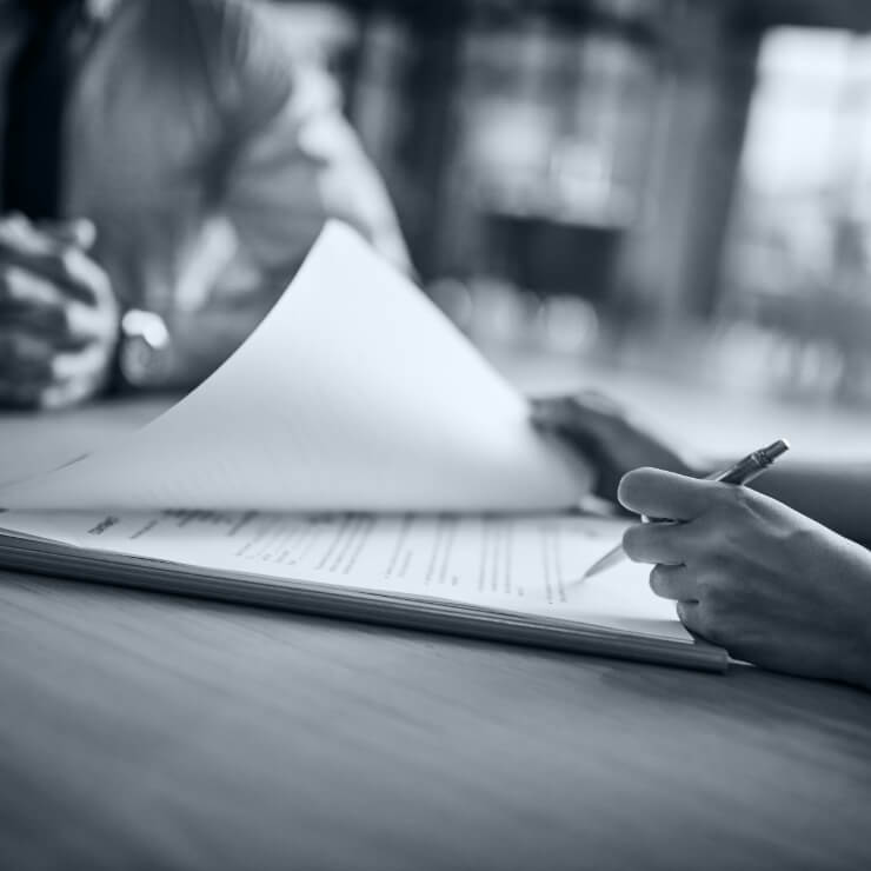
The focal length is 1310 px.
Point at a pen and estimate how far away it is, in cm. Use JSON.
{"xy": [723, 477], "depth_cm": 71.1}
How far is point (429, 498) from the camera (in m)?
0.83
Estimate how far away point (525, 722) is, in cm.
60.3
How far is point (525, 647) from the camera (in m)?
0.67
